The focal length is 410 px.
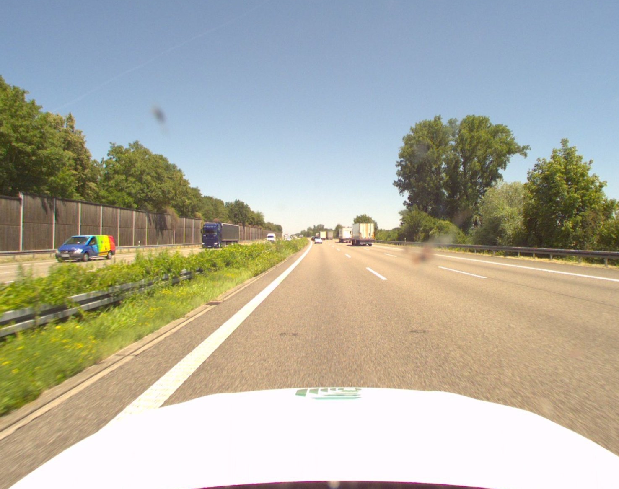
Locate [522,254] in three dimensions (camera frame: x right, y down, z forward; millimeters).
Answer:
(16499, 741, 30839)

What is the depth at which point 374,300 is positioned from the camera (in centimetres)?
1006

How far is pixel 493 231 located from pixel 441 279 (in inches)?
1036

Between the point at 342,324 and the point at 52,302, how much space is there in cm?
456

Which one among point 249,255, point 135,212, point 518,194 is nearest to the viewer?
point 249,255

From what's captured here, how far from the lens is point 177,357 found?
5.47m

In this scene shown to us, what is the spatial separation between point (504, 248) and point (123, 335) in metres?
28.9

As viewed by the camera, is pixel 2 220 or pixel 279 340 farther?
pixel 2 220

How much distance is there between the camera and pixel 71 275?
6986 mm

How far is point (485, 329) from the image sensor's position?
261 inches

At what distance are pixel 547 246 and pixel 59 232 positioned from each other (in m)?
41.2

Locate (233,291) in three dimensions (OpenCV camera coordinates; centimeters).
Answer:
(-229, 141, 1256)

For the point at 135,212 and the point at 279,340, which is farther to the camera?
the point at 135,212

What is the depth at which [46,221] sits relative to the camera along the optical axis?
1445 inches

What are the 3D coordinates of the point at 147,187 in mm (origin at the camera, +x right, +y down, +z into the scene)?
(-22264, -7815, 56742)

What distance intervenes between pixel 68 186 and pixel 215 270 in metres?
35.4

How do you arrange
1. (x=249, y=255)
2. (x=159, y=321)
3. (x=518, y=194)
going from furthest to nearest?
(x=518, y=194) → (x=249, y=255) → (x=159, y=321)

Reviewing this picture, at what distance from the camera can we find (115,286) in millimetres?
7729

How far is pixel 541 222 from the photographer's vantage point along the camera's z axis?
30.9 meters

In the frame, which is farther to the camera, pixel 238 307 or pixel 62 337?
pixel 238 307

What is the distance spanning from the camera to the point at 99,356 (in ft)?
17.4

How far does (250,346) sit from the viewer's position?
19.2 ft

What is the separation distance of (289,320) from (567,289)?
27.7 ft
